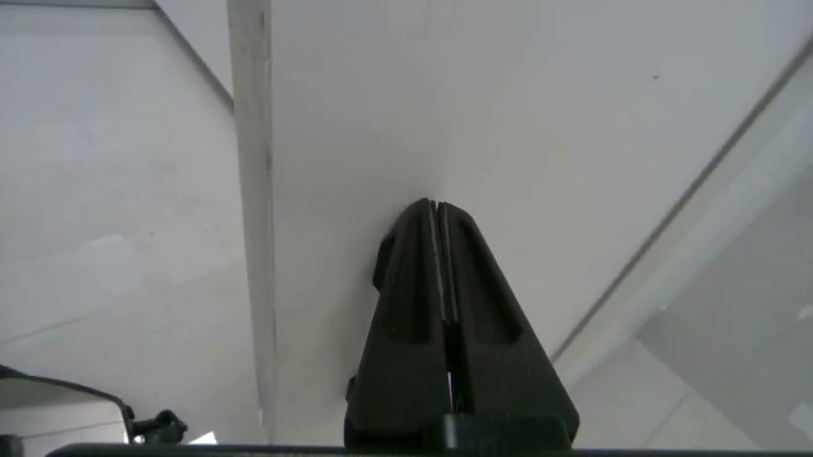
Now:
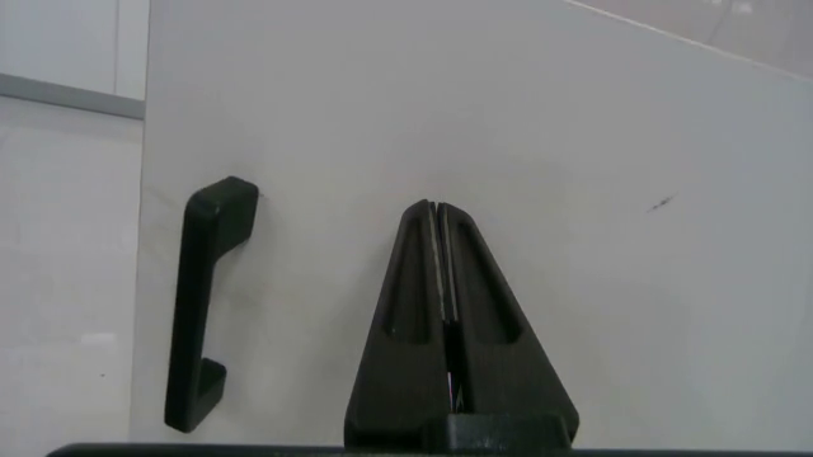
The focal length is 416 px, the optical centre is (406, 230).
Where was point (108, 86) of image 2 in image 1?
out of view
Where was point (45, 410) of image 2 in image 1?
[116, 254]
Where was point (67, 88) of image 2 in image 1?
out of view
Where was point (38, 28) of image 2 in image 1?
out of view
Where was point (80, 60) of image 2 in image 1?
out of view
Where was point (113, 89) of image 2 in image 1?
out of view
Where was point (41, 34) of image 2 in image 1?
out of view
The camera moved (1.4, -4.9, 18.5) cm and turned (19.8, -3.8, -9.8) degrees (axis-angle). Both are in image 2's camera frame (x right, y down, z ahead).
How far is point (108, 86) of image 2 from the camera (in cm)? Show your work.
Match in image 1: out of view, so can't triangulate
Estimated depth ≈ 146.2 cm
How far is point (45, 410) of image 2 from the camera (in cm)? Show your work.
Match in image 1: (116, 254)
Lens distortion: small
Without the rotation = (116, 254) rotated by (-19.8, 3.8, 9.8) degrees = (127, 351)
Shift in x = 127 − 45 = 82 px
Pixels from centre = 127 − 406 = -279 px
Depth = (focal length × move right − pixels from centre × move ahead) / shift = (416 × 1.4 − (-279) × 18.5) / 82 = (582.4 − (-5161.5)) / 82 = 5743.9 / 82 = 70.0 cm
